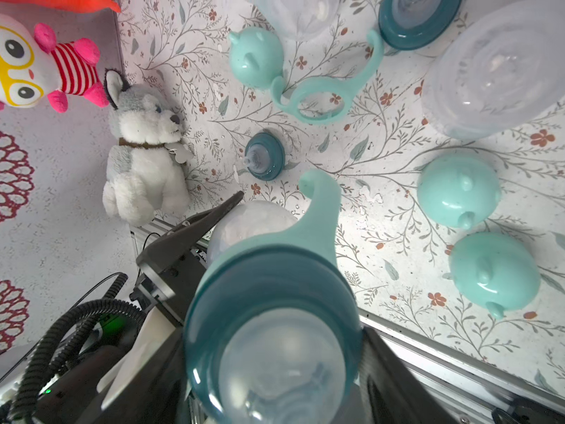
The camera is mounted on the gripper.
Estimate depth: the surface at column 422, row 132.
26.0 centimetres

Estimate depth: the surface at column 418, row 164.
27.0 centimetres

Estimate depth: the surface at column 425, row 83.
24.3 centimetres

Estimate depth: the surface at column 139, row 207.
40.2 centimetres

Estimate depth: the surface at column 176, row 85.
42.4 centimetres

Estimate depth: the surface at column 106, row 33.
46.6 centimetres

